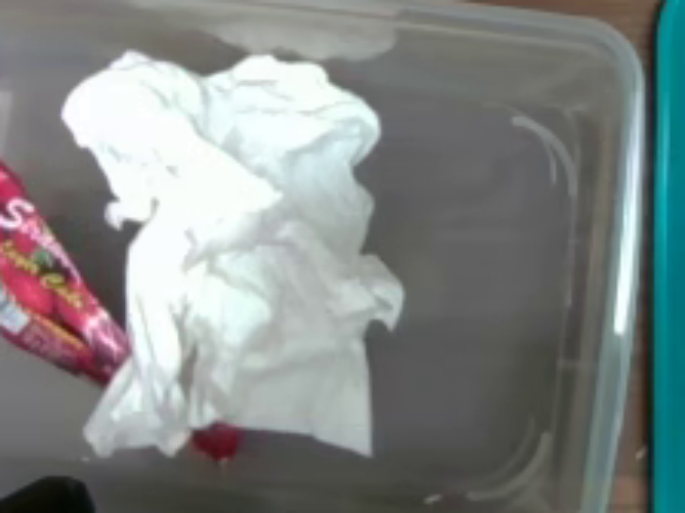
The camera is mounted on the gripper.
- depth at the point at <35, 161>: 43.4 cm
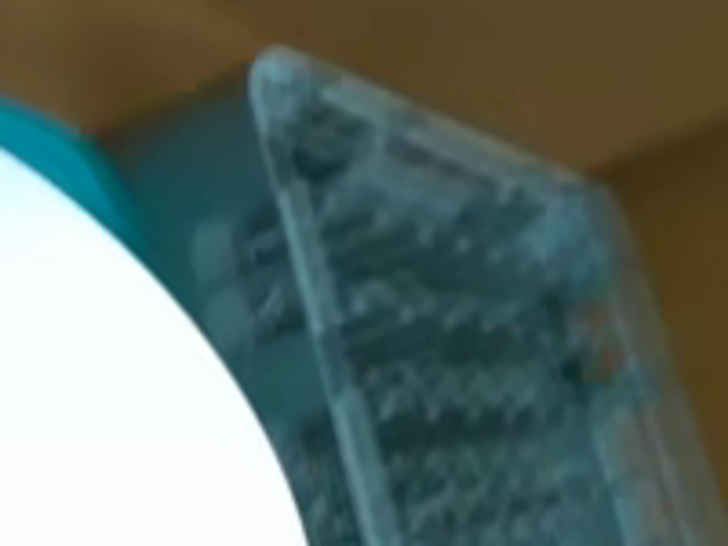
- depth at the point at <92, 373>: 8.2 cm
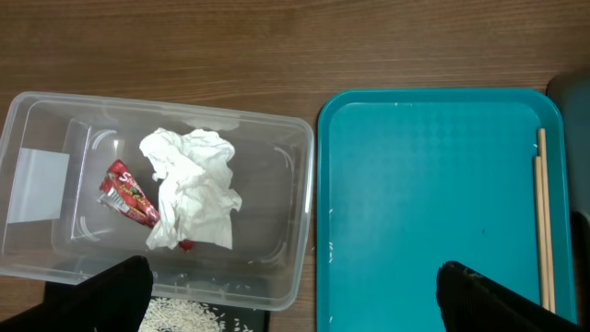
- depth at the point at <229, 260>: 38.1 cm
